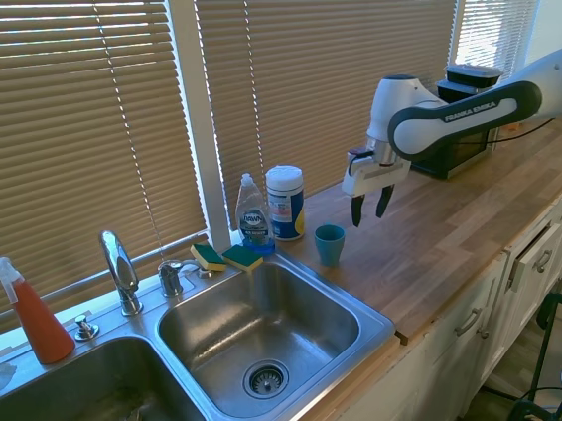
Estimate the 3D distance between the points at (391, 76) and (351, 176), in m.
0.217
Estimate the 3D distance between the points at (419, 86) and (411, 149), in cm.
15.5
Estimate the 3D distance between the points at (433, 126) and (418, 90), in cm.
13.0
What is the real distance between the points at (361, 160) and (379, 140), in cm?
5.6
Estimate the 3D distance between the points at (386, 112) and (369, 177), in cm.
14.5
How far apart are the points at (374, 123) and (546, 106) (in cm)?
32.1
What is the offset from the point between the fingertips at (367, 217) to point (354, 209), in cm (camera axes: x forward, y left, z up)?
-5.3, 3.7, 2.1
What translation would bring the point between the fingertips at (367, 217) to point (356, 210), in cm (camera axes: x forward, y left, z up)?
-5.8, 3.3, 1.9
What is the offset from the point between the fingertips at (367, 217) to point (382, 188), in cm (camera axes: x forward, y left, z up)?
-0.9, -3.6, 7.3
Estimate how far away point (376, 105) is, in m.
0.829
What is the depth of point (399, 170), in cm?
95.2
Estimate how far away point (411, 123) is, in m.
0.714
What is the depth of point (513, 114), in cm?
64.8
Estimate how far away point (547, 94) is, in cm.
63.6
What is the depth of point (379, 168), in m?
0.898
